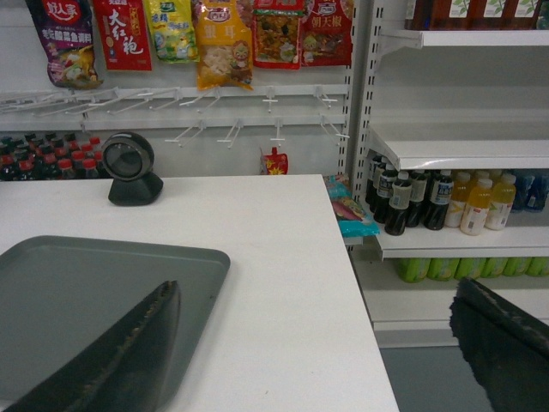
- Quick one: depth of pixel (87, 111)? Use a full sentence.
- The camera is separated from pixel (87, 111) by 1.096m.
- Is pixel (334, 366) more in the foreground than pixel (312, 67)? (Y/N)
- Y
- Could you estimate how far pixel (505, 16) is from the camera? Use a full sentence.
- The camera's distance to pixel (505, 16) comes out to 0.844m.
